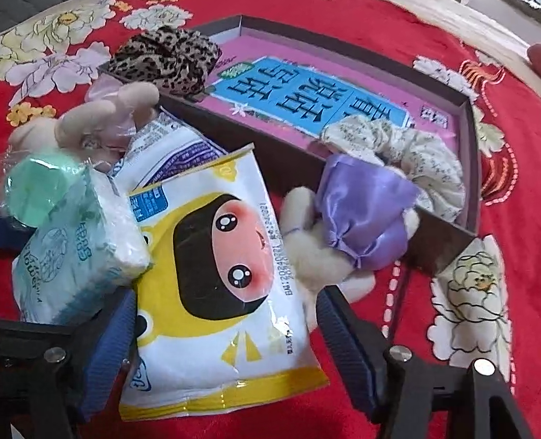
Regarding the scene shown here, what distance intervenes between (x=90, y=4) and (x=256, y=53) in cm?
35.1

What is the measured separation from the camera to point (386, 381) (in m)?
0.07

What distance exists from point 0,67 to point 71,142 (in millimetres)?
263

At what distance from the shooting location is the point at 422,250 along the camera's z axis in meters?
0.17

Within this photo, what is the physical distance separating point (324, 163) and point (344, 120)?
7.0 cm

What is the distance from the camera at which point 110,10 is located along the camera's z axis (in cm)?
35.8

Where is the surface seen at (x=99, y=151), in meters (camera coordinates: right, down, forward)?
(-0.111, -0.045, 0.179)

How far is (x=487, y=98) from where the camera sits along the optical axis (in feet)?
1.10

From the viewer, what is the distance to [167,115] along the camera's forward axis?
6.85 inches

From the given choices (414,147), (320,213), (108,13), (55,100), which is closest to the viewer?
(320,213)

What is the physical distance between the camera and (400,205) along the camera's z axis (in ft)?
0.43

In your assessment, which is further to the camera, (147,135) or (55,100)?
(55,100)

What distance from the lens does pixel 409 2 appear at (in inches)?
27.82

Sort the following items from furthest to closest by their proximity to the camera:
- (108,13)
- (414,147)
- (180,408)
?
(108,13)
(414,147)
(180,408)

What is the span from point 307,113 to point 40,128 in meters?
0.20

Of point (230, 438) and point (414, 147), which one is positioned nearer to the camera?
point (230, 438)

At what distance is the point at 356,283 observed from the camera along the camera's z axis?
0.476ft

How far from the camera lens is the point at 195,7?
40.0 cm

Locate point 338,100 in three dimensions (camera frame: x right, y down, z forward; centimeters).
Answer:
(6.5, -10.8, 27.0)

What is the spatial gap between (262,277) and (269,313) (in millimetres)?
14

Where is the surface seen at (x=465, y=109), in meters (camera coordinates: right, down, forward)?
(0.218, -0.116, 0.279)

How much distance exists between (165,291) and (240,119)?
0.16m

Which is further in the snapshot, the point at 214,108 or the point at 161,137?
the point at 214,108
